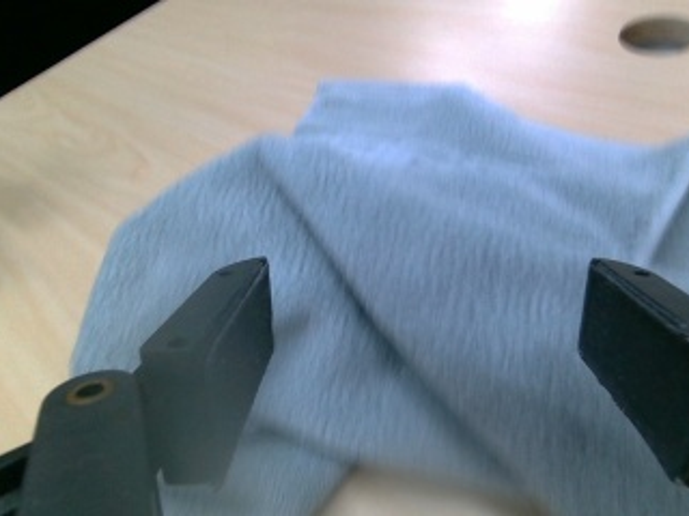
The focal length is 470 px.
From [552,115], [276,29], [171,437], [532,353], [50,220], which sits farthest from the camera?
[276,29]

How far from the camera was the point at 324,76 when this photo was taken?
0.372m

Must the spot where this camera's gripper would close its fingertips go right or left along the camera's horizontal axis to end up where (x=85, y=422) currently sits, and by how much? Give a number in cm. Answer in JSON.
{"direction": "left", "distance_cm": 4.9}

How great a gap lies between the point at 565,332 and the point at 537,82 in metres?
0.214

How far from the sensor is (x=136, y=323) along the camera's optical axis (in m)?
0.168

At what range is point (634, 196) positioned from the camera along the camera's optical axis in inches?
7.42

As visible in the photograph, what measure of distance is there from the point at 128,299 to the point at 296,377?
0.213ft

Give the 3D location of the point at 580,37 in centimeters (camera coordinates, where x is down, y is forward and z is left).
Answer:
(-15.6, 31.4, -16.6)

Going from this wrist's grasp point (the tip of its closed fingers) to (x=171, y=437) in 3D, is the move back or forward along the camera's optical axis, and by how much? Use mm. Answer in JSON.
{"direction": "back", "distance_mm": 43}

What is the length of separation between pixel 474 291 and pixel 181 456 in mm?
113

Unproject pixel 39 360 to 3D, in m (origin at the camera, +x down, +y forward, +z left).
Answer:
(0.055, 0.267, 0.164)

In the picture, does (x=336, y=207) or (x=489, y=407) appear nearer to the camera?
(x=489, y=407)

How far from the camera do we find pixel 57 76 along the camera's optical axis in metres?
0.522

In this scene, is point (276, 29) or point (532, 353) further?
point (276, 29)

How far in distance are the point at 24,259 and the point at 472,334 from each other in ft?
1.022

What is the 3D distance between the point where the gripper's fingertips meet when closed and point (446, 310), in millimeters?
50

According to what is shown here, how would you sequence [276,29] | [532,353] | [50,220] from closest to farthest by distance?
1. [532,353]
2. [50,220]
3. [276,29]

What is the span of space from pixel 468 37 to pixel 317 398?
0.999ft

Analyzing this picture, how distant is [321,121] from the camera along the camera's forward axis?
309mm

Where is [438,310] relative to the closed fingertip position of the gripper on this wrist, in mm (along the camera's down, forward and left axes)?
(12, 47, -14)

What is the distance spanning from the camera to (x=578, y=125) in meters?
0.261

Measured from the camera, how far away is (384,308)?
0.164 m

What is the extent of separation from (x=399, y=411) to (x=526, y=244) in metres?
0.075

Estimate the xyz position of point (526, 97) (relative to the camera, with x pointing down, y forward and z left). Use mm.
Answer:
(-103, 289, -117)

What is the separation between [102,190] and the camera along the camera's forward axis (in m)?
0.357

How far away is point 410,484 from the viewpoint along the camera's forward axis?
0.173m

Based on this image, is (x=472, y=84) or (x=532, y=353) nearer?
(x=532, y=353)
